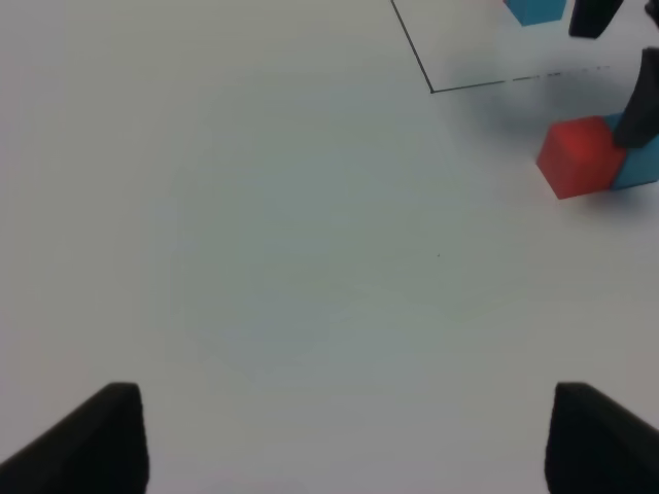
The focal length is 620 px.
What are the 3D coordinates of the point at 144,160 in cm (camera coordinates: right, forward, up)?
(-14.6, 50.1, 6.6)

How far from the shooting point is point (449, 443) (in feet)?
1.100

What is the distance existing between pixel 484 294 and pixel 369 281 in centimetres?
7.4

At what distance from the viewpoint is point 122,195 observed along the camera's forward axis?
476 millimetres

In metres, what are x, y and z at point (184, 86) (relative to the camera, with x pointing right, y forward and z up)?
(-0.128, 0.563, 0.140)

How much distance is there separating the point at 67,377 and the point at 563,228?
13.10 inches

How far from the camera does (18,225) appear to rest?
459 millimetres

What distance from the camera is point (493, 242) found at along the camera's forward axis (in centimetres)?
42.6

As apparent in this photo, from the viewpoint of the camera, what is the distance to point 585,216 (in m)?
0.437

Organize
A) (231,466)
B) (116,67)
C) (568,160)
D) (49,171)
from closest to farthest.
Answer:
(231,466)
(568,160)
(49,171)
(116,67)

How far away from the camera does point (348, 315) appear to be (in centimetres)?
39.3

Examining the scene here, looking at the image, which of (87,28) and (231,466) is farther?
(87,28)

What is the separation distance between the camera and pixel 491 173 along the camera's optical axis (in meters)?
0.471

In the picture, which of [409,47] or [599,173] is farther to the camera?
[409,47]

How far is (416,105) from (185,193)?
0.207m

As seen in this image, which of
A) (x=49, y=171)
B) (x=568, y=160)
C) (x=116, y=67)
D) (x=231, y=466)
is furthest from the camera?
(x=116, y=67)

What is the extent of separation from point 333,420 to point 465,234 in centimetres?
16.3

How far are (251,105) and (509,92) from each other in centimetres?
22.0

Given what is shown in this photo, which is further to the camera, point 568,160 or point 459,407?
point 568,160

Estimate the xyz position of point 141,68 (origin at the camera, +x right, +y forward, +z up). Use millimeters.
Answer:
(-173, 584, 162)

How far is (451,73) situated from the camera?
557mm

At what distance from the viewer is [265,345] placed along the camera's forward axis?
0.382 meters

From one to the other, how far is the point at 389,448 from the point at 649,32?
1.553 feet
